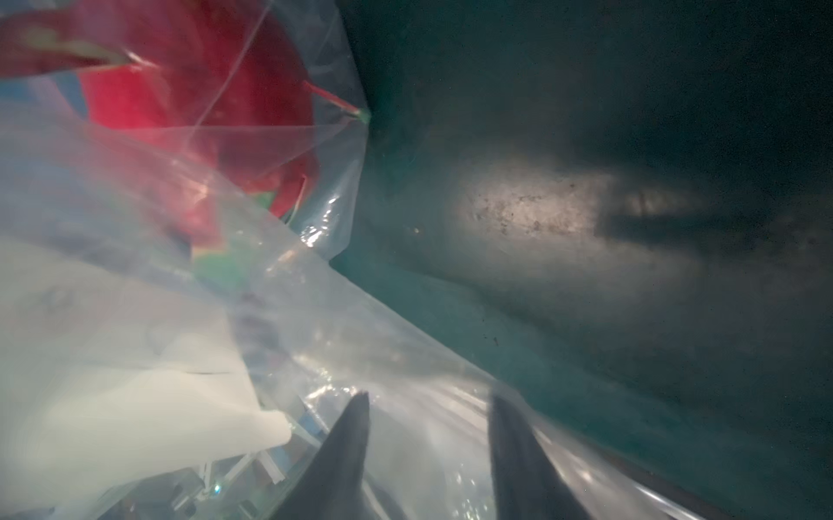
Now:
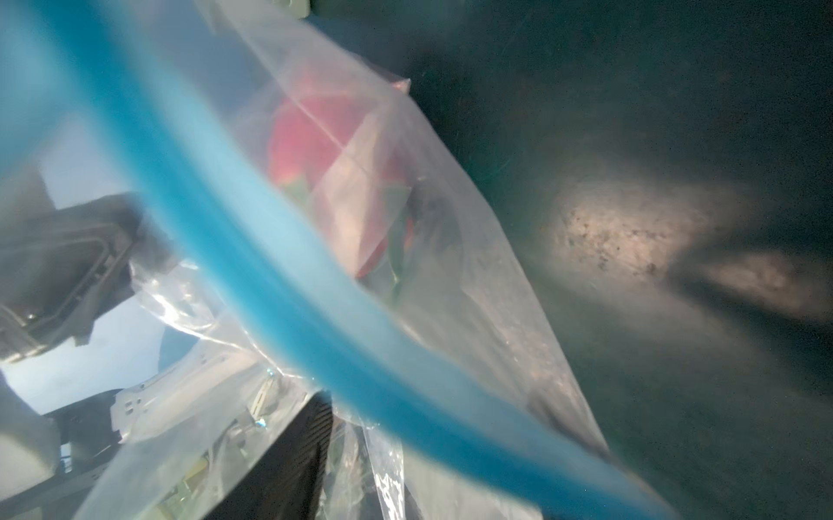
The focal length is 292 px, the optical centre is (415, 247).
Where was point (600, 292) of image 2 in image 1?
[507, 253]
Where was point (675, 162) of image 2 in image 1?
[536, 139]
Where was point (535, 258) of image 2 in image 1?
[453, 235]
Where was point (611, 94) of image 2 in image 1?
[483, 89]
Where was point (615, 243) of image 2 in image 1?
[509, 210]
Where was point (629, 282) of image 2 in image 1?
[524, 240]
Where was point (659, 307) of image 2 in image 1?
[548, 255]
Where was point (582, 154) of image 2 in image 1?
[473, 141]
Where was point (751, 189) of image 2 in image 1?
[585, 152]
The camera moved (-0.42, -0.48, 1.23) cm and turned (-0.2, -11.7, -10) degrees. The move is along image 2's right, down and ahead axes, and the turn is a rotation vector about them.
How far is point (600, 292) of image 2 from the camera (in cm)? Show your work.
Same point in image 1: (507, 253)
Lens distortion: small
With the camera's turn undone = (507, 253) rotated by (0.2, 11.7, 10) degrees = (575, 275)
Parallax in x = 575 - 600 = -25 px
Pixels from centre = 575 - 415 = 160 px
Depth = (focal length × move right - pixels from centre × move ahead) / parallax = (292 × (-0.42) - 160 × 1.23) / (-25) = (-122.64 - 196.8) / (-25) = -319.44 / (-25) = 12.8 cm
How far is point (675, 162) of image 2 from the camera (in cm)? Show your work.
Same point in image 1: (536, 139)
Lens distortion: small
With the camera's turn undone = (536, 139) rotated by (0.2, 11.7, 10) degrees = (634, 155)
Parallax in x = 634 - 675 = -41 px
Pixels from centre = 634 - 415 = 219 px
Depth = (focal length × move right - pixels from centre × move ahead) / parallax = (292 × (-0.42) - 219 × 1.23) / (-41) = (-122.64 - 269.37) / (-41) = -392.01 / (-41) = 9.6 cm
